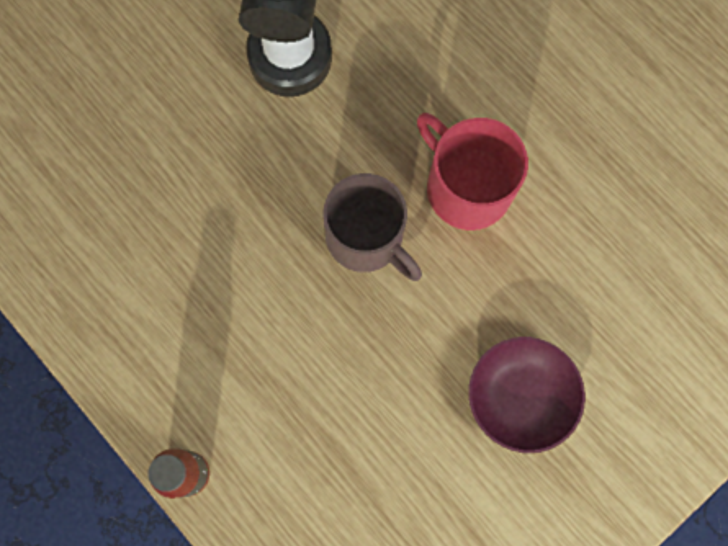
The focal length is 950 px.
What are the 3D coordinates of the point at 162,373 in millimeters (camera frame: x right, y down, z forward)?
(-197, 98, 926)

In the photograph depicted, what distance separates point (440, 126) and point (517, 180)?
92mm

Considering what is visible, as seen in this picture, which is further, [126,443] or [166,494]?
[126,443]

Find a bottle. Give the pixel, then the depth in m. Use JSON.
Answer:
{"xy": [179, 473], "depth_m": 0.796}

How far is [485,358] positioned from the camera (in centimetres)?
90.7

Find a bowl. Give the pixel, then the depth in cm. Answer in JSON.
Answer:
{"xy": [527, 394], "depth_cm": 92.4}

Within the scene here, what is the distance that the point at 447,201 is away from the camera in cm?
90.3

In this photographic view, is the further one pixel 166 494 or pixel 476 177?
pixel 476 177

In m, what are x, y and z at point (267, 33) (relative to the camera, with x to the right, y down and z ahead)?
(-0.088, -0.217, 0.862)

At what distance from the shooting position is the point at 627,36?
1008 mm

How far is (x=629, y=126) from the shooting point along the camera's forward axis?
38.85 inches

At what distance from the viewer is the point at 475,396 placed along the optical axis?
2.971 ft

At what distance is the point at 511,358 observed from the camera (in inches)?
36.42

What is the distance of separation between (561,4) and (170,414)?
1.921ft

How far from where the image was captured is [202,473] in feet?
2.810

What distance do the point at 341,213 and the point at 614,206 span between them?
27.4cm

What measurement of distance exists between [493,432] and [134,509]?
3.158 ft

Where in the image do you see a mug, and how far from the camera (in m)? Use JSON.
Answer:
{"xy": [473, 170], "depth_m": 0.970}

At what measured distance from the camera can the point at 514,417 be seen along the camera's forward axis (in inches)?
36.17

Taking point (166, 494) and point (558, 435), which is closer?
point (166, 494)
